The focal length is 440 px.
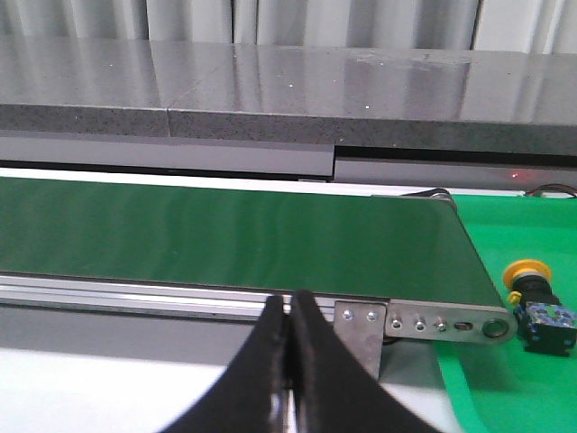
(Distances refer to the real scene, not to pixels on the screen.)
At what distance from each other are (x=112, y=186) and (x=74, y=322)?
13.3cm

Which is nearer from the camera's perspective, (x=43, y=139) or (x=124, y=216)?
(x=124, y=216)

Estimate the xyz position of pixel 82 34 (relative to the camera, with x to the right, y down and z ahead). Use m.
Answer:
(-0.542, -0.457, 1.195)

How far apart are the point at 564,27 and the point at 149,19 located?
1032 mm

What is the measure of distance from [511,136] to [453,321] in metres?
0.362

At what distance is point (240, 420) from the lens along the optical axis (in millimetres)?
63

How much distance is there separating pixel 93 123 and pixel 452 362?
52.1cm

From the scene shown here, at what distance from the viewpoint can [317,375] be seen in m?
0.076

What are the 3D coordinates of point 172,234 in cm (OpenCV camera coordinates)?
(-9.0, 2.3, 35.4)

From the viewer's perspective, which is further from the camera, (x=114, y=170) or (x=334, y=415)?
(x=114, y=170)

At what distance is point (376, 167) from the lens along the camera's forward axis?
61.1 centimetres

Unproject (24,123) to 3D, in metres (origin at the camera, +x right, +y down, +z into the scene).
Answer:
(-0.352, -0.112, 0.604)

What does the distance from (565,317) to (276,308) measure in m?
0.316

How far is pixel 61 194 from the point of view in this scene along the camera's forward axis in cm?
41.6

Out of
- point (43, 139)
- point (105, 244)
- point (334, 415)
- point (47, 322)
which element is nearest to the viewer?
point (334, 415)

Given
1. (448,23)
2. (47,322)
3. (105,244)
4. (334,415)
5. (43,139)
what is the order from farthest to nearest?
(448,23) > (43,139) > (47,322) > (105,244) > (334,415)

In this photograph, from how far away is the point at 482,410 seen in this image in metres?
0.293

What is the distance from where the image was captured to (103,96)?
632 millimetres

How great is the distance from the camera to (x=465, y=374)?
12.58 inches

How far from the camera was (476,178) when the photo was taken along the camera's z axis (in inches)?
23.86

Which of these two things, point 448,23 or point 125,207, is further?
point 448,23

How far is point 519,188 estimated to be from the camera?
1.988ft

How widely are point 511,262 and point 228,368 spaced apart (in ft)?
1.451
